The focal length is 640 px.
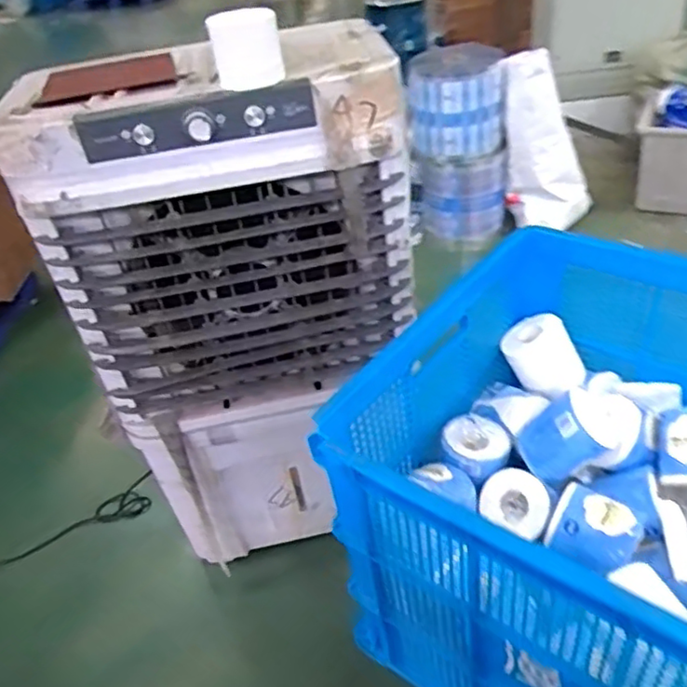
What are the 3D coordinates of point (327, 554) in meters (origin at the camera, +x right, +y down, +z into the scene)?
(-0.044, 0.576, 1.716)

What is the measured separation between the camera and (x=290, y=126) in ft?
3.64

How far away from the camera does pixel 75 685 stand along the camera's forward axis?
1.57m

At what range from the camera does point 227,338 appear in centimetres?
131.4

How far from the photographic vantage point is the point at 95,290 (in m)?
1.22

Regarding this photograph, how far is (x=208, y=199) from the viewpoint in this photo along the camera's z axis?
1153mm

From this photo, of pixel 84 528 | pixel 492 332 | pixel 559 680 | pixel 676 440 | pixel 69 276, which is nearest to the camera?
pixel 559 680

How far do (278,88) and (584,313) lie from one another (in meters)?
0.62

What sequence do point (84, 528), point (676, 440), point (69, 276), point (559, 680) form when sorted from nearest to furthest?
point (559, 680), point (676, 440), point (69, 276), point (84, 528)

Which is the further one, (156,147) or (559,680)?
(156,147)

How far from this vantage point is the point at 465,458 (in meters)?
0.95

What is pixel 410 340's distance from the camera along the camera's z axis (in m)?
0.86

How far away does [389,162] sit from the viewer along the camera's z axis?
1.17 m

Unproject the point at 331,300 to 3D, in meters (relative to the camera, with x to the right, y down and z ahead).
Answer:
(-0.023, -0.087, 1.323)

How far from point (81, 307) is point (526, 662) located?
38.25 inches

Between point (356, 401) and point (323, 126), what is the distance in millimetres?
554

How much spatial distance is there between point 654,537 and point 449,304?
438mm

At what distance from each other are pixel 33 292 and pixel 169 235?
1.73 meters

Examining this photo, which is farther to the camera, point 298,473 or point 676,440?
point 298,473

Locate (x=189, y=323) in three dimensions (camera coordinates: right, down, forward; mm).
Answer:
(-302, -37, 1275)

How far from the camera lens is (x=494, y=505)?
0.92m

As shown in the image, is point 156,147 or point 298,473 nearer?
point 156,147

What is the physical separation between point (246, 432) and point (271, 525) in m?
0.39
